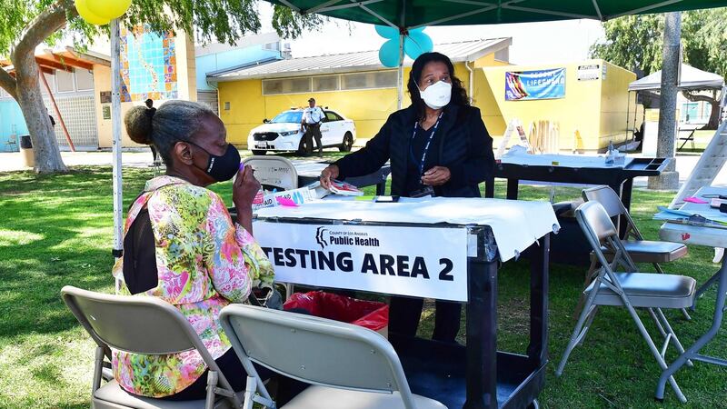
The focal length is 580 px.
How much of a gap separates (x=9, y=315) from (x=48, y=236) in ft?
9.45

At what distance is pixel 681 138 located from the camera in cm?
2378

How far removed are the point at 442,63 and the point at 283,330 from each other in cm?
210

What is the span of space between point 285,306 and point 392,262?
33.2 inches

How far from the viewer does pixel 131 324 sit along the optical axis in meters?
1.71

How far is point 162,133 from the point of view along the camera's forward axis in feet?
6.46

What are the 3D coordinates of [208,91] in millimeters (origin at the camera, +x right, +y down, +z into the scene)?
(-6906, -5043, 25938)

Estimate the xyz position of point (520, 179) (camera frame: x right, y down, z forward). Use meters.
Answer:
(1.62, -0.26, 6.01)

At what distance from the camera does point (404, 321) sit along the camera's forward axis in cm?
332

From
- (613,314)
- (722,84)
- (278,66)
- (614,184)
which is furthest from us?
(278,66)

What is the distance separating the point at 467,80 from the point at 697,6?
15.2 metres

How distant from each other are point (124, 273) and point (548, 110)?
18.9 metres

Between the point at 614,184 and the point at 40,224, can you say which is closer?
the point at 614,184

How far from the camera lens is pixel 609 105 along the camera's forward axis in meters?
19.9

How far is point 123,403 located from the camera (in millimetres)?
1882

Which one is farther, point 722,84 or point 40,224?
point 722,84

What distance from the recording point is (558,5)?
19.0 feet

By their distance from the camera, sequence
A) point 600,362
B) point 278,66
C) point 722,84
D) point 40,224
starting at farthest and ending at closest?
point 278,66 > point 722,84 > point 40,224 > point 600,362

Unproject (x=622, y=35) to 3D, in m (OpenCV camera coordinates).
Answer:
(14.42, -9.37, 32.34)

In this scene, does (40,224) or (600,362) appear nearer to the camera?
(600,362)

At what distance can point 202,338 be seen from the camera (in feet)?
6.16

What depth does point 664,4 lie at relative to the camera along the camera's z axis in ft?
17.9

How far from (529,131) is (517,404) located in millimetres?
17137
